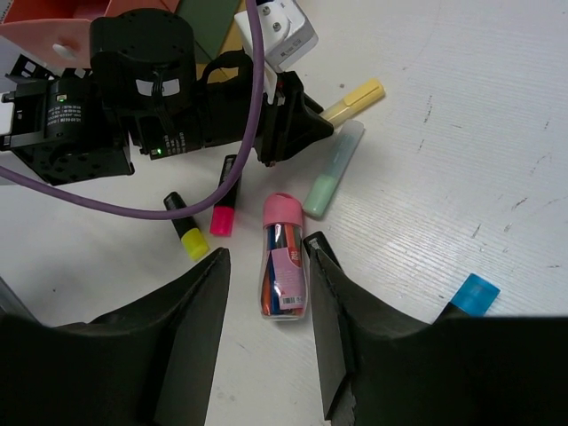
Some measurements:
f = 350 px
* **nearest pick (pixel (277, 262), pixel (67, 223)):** pixel (277, 262)
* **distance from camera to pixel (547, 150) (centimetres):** 31.4
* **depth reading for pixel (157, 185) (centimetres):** 50.3
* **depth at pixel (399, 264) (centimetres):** 33.6
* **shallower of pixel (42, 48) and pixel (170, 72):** pixel (170, 72)
